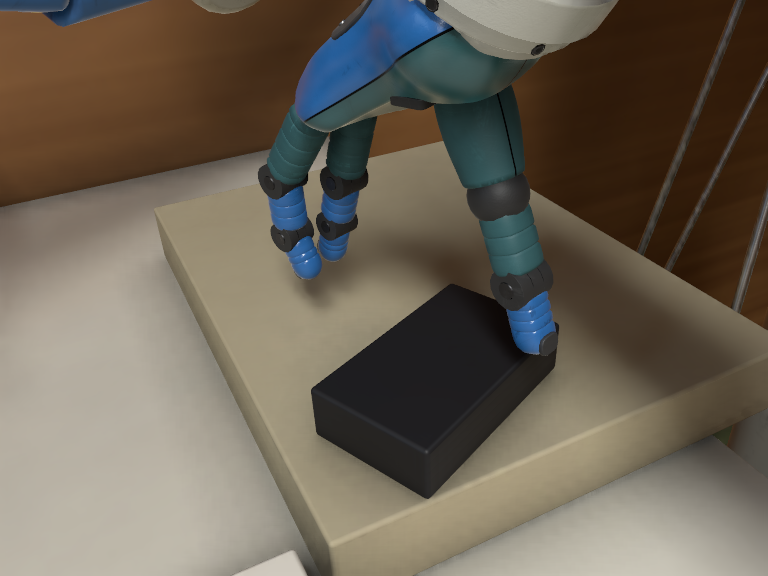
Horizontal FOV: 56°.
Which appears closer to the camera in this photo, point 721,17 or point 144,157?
point 144,157

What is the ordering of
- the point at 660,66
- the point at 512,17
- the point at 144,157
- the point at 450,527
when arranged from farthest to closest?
the point at 660,66 → the point at 144,157 → the point at 450,527 → the point at 512,17

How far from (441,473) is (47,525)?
0.18 meters

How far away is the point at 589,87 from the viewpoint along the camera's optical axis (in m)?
0.83

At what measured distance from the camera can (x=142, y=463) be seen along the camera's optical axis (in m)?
0.35

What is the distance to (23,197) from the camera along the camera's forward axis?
0.61 metres

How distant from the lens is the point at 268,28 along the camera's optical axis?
2.094ft

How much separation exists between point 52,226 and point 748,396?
506 millimetres

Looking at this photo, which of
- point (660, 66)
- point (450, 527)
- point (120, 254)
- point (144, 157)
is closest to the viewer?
point (450, 527)

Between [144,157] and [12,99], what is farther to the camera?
[144,157]

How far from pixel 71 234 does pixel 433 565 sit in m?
0.41

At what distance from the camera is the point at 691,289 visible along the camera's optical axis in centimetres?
38.4

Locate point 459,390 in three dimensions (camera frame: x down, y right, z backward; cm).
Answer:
(4.1, 3.0, -28.4)

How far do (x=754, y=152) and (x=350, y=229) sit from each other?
89.7 cm

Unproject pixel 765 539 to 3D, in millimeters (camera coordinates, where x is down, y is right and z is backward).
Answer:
(104, 158, -297)

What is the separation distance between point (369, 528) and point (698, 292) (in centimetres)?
22.7

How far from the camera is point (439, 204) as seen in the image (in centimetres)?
48.4

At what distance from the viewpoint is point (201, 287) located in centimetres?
40.8

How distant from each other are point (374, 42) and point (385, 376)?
0.14 meters

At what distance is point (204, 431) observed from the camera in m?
0.37

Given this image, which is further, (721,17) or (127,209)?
(721,17)

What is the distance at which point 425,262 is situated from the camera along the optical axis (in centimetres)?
42.0

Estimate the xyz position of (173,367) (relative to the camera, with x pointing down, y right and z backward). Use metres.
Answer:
(0.046, -0.121, -0.412)
